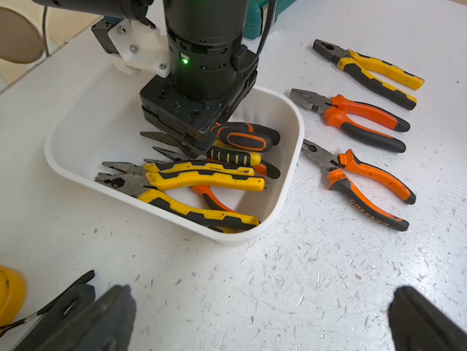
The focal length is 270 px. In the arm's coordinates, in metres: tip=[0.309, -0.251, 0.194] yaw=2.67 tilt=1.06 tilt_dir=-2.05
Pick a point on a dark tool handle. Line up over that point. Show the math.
Dark tool handle: pixel (340, 183)
Spot straight below the gripper: (261, 324)
Error right in the image ~ 0.088 m
Error up in the image ~ 0.123 m
Image right, in the arm's axes = (cos(yaw), sin(yaw)) = (cos(2.67), sin(2.67)) = (-0.891, 0.454)
Image up, in the arm's axes = (-sin(yaw), cos(yaw)) = (-0.454, -0.891)
Move = error right * image right + error up * image up = 0.088 * (-0.891, 0.454) + 0.123 * (-0.454, -0.891) = (-0.134, -0.070) m
New position = tip + move = (0.309, -0.251) + (-0.134, -0.070) = (0.175, -0.321) m
Length of the move = sqrt((-0.134)**2 + (-0.070)**2) = 0.151 m
Lined up before moving (within 0.02 m)? 0.151 >= 0.02, so no
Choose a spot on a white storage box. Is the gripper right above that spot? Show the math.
White storage box: pixel (94, 135)
Spot straight below the gripper: (261, 324)
Error right in the image ~ -0.204 m
Error up in the image ~ 0.180 m
Image right, in the arm's axes = (cos(yaw), sin(yaw)) = (cos(2.67), sin(2.67)) = (-0.891, 0.454)
Image up, in the arm's axes = (-sin(yaw), cos(yaw)) = (-0.454, -0.891)
Move = error right * image right + error up * image up = -0.204 * (-0.891, 0.454) + 0.180 * (-0.454, -0.891) = (0.100, -0.253) m
New position = tip + move = (0.309, -0.251) + (0.100, -0.253) = (0.409, -0.504) m
Length of the move = sqrt(0.100**2 + (-0.253)**2) = 0.272 m
Lined up (within 0.02 m)? 0.272 >= 0.02, so no
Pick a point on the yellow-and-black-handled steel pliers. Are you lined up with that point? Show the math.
Yellow-and-black-handled steel pliers: pixel (354, 63)
Spot straight below the gripper: (261, 324)
Error right in the image ~ 0.137 m
Error up in the image ~ 0.309 m
Image right, in the arm's axes = (cos(yaw), sin(yaw)) = (cos(2.67), sin(2.67)) = (-0.891, 0.454)
Image up, in the arm's axes = (-sin(yaw), cos(yaw)) = (-0.454, -0.891)
Move = error right * image right + error up * image up = 0.137 * (-0.891, 0.454) + 0.309 * (-0.454, -0.891) = (-0.262, -0.213) m
New position = tip + move = (0.309, -0.251) + (-0.262, -0.213) = (0.047, -0.464) m
Length of the move = sqrt((-0.262)**2 + (-0.213)**2) = 0.338 m
Lined up (within 0.02 m)? 0.338 >= 0.02, so no
